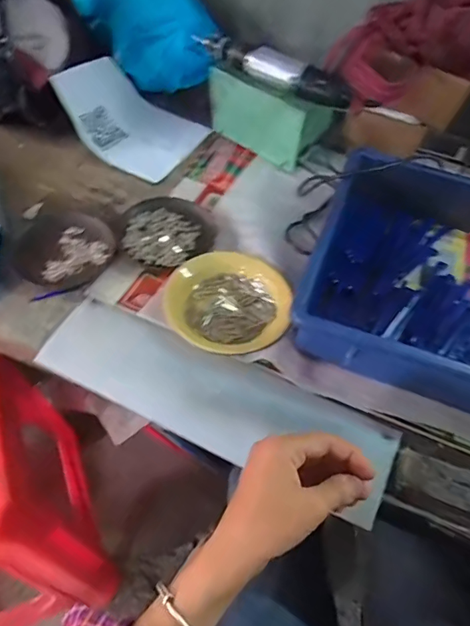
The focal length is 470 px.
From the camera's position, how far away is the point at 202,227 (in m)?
0.562

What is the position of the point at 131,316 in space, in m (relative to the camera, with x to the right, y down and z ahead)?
(-0.110, 0.004, 0.490)

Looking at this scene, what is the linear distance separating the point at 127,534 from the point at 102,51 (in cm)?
86.0

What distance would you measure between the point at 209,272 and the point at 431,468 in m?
0.292

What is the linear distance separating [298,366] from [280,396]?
4.1 cm

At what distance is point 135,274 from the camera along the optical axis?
0.519 meters

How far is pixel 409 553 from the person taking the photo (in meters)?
0.464

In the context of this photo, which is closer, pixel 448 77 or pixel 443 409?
pixel 443 409

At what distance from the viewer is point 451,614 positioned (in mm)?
438

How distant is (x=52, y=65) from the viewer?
24.49 inches

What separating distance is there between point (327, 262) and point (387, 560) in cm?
31.2

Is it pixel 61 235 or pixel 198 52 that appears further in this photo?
pixel 198 52

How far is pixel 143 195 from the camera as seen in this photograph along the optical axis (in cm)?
60.6

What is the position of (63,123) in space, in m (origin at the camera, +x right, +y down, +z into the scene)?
(-0.240, -0.265, 0.642)

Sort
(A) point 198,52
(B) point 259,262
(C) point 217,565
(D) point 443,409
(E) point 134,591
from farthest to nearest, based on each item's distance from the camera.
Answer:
(E) point 134,591 → (A) point 198,52 → (B) point 259,262 → (D) point 443,409 → (C) point 217,565

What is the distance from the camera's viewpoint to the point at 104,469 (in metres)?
0.924

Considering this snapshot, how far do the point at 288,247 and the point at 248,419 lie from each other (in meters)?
0.221

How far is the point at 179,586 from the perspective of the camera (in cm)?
29.1

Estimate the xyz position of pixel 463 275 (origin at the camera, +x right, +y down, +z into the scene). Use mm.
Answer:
(269, -44, 548)

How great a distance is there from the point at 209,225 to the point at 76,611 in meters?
0.404

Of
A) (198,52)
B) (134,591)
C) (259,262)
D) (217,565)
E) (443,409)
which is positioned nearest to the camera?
(217,565)

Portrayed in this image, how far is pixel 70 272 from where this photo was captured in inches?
20.11
